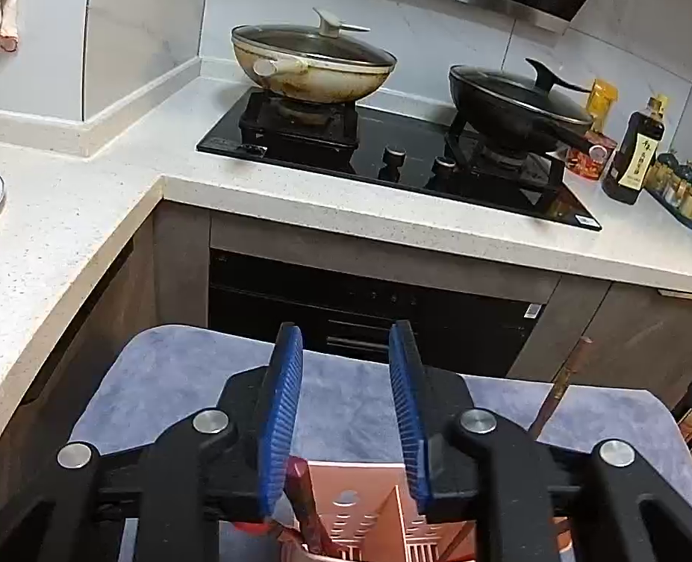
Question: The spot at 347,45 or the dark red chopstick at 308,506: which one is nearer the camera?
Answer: the dark red chopstick at 308,506

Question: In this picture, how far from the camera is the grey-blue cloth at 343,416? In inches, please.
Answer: 17.5 inches

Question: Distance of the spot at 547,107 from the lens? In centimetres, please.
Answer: 73.4 centimetres

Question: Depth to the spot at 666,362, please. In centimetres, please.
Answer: 89.7 centimetres

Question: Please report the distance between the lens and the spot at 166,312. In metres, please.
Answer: 0.801 metres

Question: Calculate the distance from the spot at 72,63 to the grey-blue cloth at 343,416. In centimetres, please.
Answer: 59.8 centimetres

